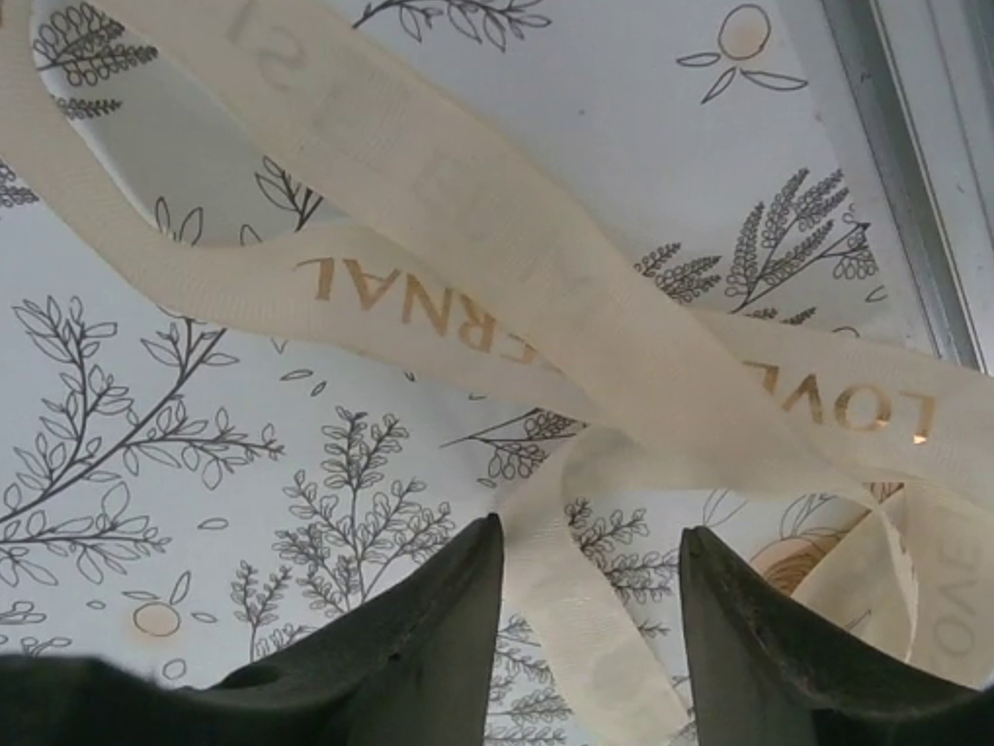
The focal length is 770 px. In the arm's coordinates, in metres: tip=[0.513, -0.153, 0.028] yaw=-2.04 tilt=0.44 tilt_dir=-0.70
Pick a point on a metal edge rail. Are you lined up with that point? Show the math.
Metal edge rail: pixel (946, 209)
Spot straight below the gripper: (583, 506)
Error right in the picture ≈ 0.076 m
Error up in the picture ≈ 0.056 m
Picture right, in the arm's axes = (cos(yaw), sin(yaw)) = (cos(-2.04), sin(-2.04)) = (-0.452, -0.892)
Picture up, in the arm's axes = (-sin(yaw), cos(yaw)) = (0.892, -0.452)
Move = error right × picture right + error up × picture up = 0.076 × (-0.452, -0.892) + 0.056 × (0.892, -0.452) = (0.016, -0.093) m
New position = tip + move = (0.513, -0.153) + (0.016, -0.093) = (0.529, -0.246) m
Distance to move = √(0.016² + (-0.093)²) = 0.094 m
Lined up (within 0.02 m)? 0.094 ≥ 0.02, so no
